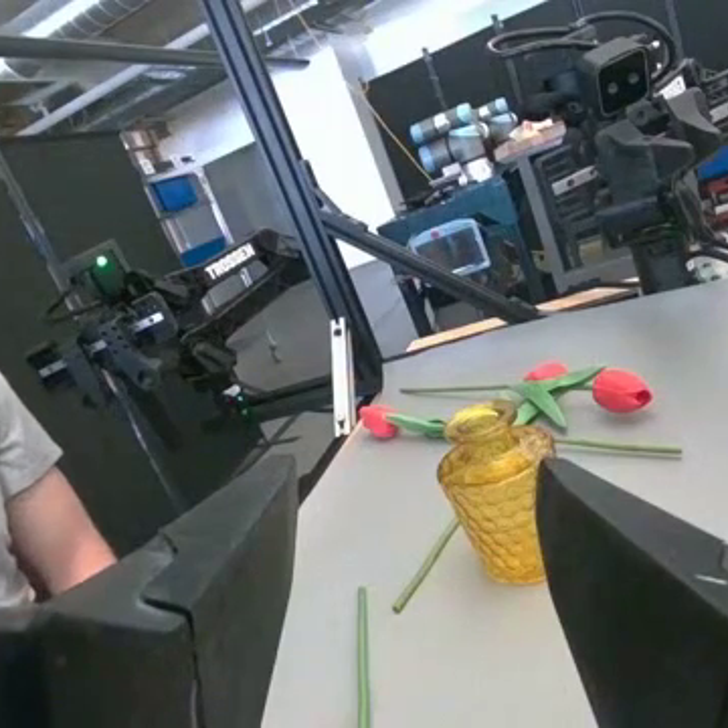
The yellow vase sideways from the fingers: how far? Use a full sentence.

The lateral offset of the yellow vase from the gripper fingertips is 62 millimeters to the right.

would 300 millimeters of forward travel leave the gripper short of the yellow vase
True or false?

false

How close are the fingertips to the green stem at (413, 585), distance-wise? Use a full sentence.

From the end effector fingertips to the green stem at (413, 585) it is 339 millimeters.

